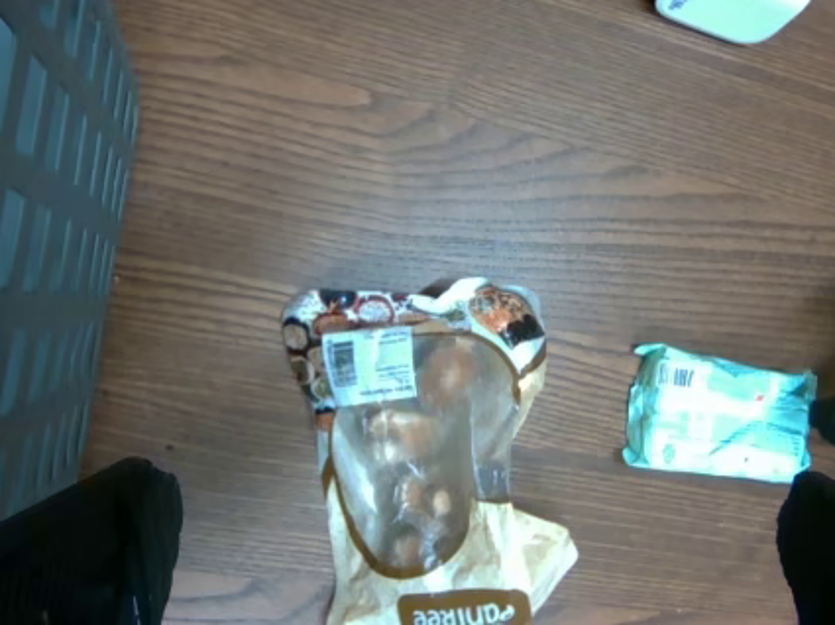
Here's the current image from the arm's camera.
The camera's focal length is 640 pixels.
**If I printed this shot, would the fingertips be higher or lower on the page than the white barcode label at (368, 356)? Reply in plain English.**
In the shot, the fingertips appear lower than the white barcode label at (368, 356).

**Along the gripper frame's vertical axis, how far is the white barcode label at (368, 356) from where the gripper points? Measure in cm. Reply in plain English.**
The gripper's vertical error to the white barcode label at (368, 356), expressed in its own frame, is 11.7cm down.

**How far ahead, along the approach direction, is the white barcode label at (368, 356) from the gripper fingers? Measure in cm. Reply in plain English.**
The approach-axis offset between the TCP and the white barcode label at (368, 356) is 21.5cm.

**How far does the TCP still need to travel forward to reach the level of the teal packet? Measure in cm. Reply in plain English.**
The approach-axis offset between the TCP and the teal packet is 24.7cm.

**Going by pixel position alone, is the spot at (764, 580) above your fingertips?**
No.

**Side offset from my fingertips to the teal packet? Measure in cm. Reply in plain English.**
The lateral move that lines the hand up with the teal packet is 15.1cm to the right.

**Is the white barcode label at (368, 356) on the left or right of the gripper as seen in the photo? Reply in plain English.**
For alignment with the white barcode label at (368, 356), the direction of travel is left.

